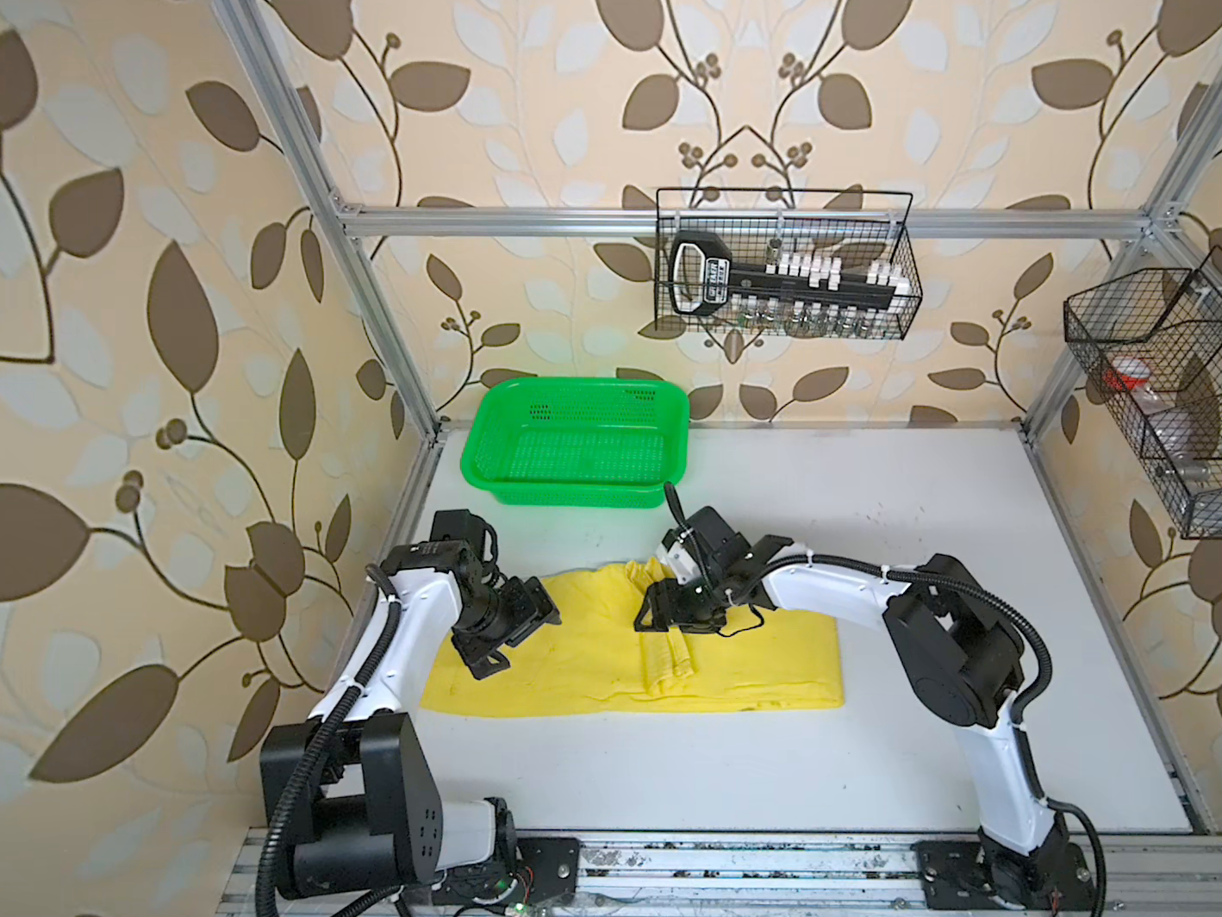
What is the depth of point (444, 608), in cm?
57.8
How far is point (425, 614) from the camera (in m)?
0.545
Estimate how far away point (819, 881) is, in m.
0.764
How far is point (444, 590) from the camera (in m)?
0.579
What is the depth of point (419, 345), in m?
1.130
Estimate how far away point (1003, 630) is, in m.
0.570
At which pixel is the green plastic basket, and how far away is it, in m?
(536, 440), 1.205 m
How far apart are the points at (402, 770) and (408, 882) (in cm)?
7.9
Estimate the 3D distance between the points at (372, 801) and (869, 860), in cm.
60.3
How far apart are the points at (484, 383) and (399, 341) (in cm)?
15.9
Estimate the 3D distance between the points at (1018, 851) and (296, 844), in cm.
64.0
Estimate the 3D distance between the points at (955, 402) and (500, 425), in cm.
86.4
